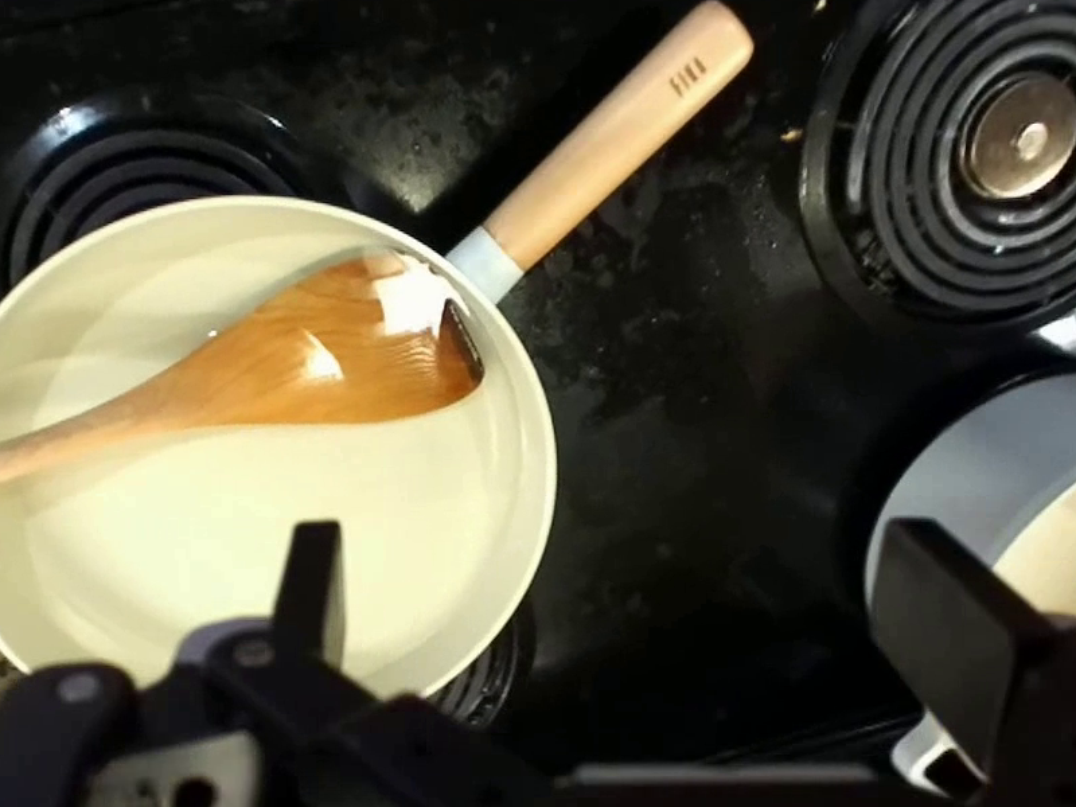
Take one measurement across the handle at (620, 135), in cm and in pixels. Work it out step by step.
Actual size ~ 3.1 cm
Edge pixels: (595, 110), (644, 159)
Size in the image = sqrt((644 - 595)**2 + (159 - 110)**2) = 69 px
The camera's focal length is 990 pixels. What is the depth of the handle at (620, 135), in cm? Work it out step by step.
Distance = focal length * actual size / size in the image = 990 * 3.1 / 69 = 44.5 cm
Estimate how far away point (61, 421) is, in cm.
43.9
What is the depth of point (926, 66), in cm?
48.9
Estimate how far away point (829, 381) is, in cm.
56.0
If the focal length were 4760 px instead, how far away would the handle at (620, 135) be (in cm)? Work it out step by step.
Distance = focal length * actual size / size in the image = 4760 * 3.1 / 69 = 213.9 cm
